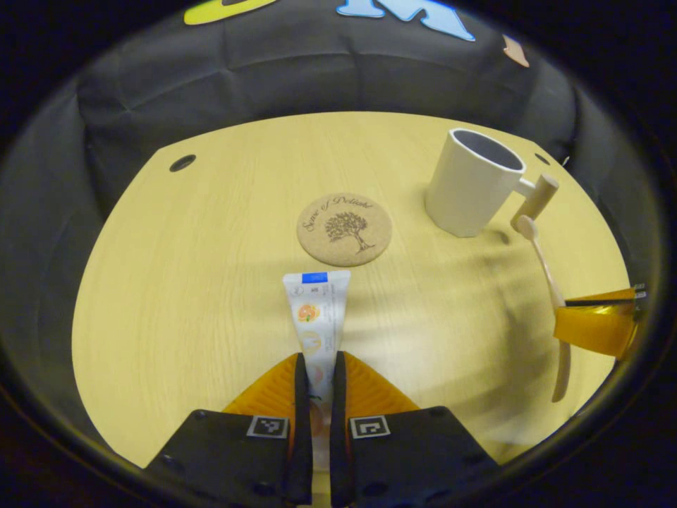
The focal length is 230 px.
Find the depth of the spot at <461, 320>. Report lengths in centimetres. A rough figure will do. ~17 cm.
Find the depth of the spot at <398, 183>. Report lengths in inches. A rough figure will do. ~11 in.
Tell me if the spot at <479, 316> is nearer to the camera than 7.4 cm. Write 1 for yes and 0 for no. 0
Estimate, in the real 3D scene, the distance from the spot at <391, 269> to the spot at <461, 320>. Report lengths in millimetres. ~85 mm.
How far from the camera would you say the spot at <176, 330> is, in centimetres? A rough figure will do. ~16 cm.
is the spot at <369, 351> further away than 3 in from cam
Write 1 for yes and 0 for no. 1
